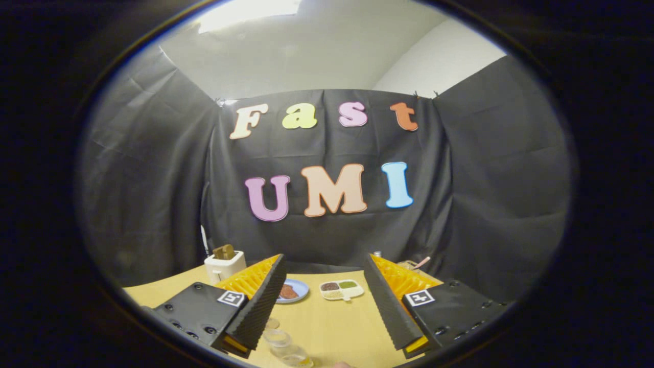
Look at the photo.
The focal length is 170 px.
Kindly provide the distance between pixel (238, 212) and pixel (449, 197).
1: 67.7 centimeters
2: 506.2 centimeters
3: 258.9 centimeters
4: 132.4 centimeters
4
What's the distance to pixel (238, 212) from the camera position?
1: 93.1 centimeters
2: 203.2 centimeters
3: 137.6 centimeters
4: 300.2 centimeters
1
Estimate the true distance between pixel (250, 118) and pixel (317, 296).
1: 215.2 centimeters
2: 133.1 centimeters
2
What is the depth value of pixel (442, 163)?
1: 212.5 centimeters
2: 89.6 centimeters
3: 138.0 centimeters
2
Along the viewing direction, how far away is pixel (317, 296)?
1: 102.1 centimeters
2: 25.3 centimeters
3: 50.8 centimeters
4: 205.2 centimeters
3
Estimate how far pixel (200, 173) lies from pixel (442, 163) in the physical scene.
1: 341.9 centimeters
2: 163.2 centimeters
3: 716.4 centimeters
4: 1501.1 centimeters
2
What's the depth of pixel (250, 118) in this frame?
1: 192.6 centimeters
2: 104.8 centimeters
2
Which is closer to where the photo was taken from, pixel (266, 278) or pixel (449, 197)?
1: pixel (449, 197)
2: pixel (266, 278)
2
